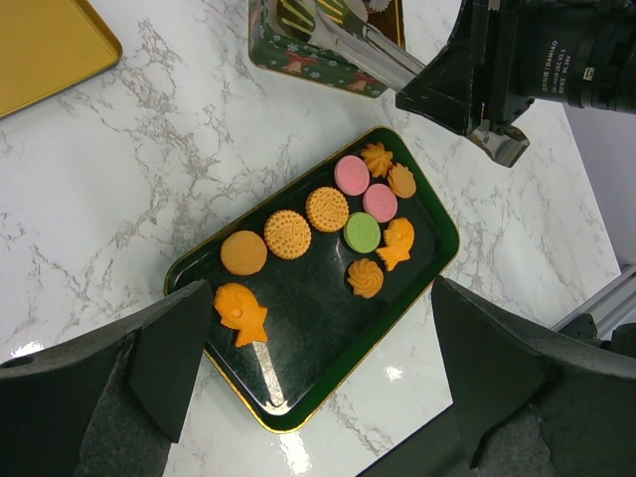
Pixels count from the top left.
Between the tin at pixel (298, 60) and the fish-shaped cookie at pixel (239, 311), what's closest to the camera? The fish-shaped cookie
